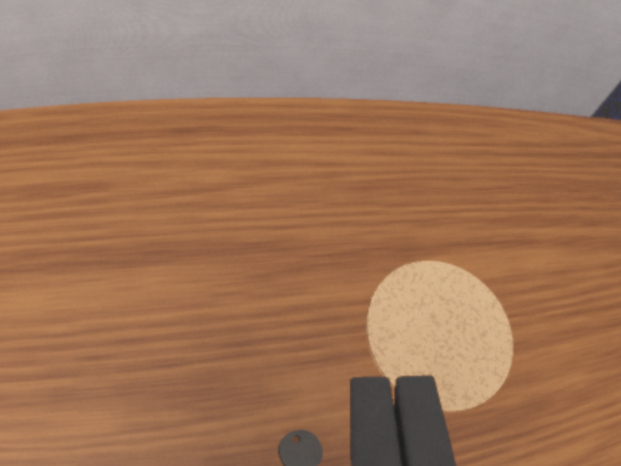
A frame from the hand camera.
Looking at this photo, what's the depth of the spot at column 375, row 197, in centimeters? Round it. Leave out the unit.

35

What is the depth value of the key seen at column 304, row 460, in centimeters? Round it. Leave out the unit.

25

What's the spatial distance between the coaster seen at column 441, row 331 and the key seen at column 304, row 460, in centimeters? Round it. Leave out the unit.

11

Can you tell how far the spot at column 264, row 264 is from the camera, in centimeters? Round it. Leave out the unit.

31

